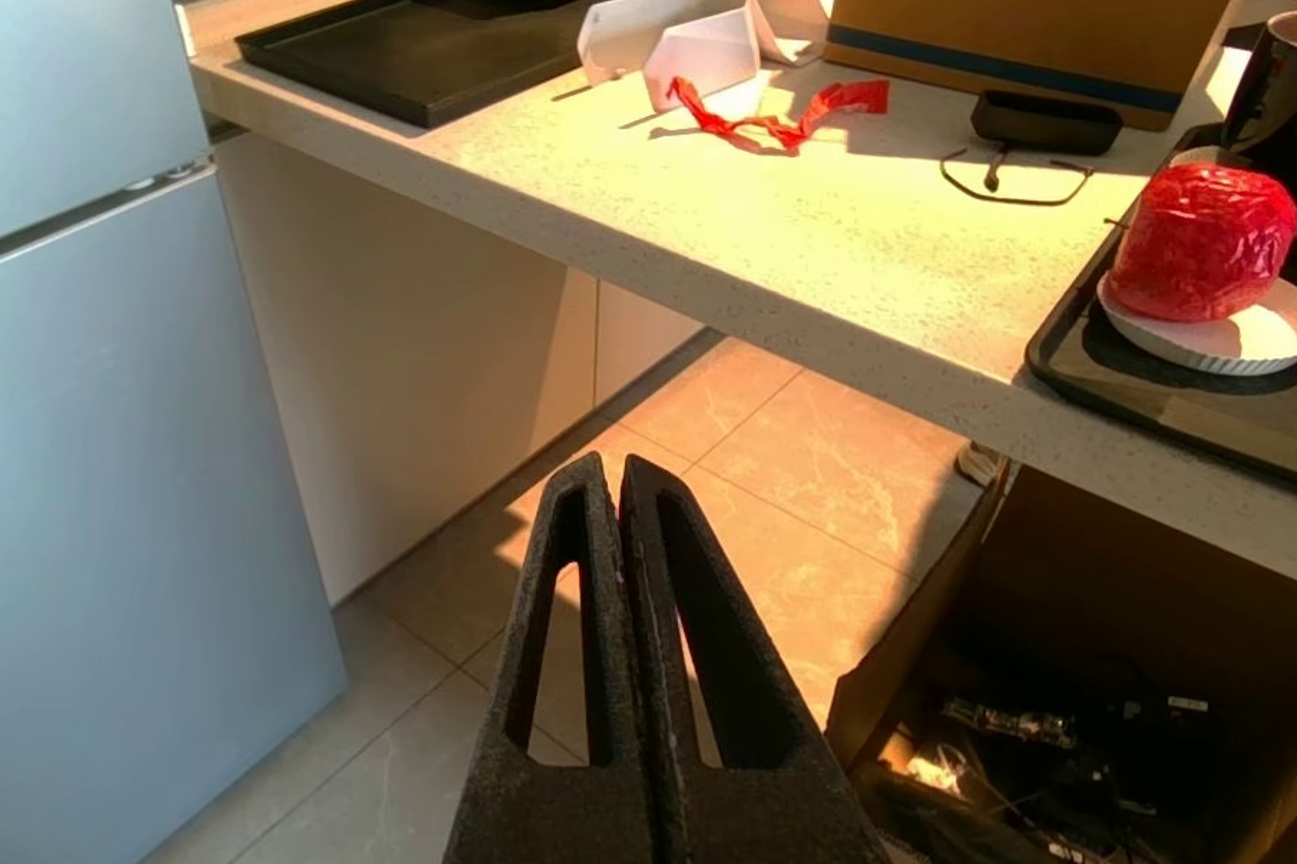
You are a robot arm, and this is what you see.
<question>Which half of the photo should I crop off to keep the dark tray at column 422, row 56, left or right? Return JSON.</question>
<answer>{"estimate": "right"}</answer>
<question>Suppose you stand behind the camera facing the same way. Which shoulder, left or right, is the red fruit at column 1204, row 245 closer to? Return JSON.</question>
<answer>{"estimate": "right"}</answer>
